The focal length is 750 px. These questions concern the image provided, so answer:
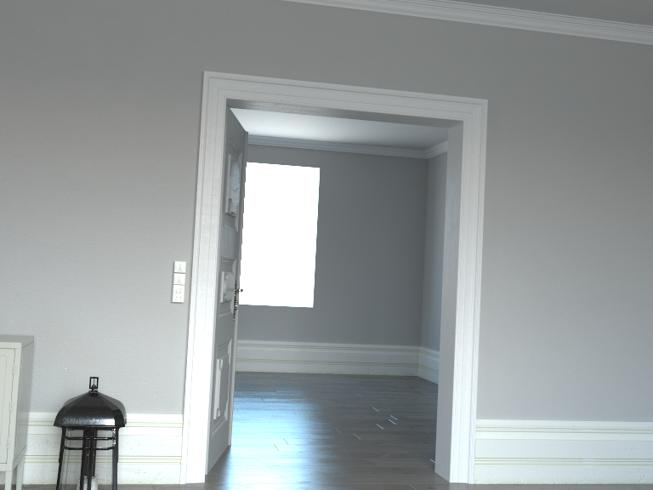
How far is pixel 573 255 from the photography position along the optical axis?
4554 mm

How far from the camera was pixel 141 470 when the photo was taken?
3899 millimetres

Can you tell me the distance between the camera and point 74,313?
3.89 m

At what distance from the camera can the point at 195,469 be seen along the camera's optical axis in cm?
398

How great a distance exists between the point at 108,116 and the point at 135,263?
0.79 metres

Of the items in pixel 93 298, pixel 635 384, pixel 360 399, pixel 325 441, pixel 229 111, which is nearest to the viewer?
pixel 93 298

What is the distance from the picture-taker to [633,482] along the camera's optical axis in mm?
4544

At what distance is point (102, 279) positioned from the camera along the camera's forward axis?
392cm

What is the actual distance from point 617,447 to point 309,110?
2.68m

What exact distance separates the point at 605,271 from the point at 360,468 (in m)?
1.88

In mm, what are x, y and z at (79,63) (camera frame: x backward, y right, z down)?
(-3932, -1308, -962)

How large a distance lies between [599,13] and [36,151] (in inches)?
129

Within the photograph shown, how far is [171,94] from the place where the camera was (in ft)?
13.2

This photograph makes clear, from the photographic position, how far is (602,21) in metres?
4.56

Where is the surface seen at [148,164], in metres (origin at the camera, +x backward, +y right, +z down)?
(-4.00, -0.95, -0.43)

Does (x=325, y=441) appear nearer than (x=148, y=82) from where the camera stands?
No

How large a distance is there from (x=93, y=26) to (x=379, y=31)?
1590 mm

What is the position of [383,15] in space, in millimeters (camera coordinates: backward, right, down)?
(-4328, 324, -1315)

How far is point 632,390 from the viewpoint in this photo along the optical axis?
15.1 ft

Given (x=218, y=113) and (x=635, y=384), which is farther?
(x=635, y=384)

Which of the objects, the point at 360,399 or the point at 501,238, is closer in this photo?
the point at 501,238

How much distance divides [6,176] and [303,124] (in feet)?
14.8

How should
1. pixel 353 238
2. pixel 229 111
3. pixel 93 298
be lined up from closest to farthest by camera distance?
pixel 93 298 < pixel 229 111 < pixel 353 238
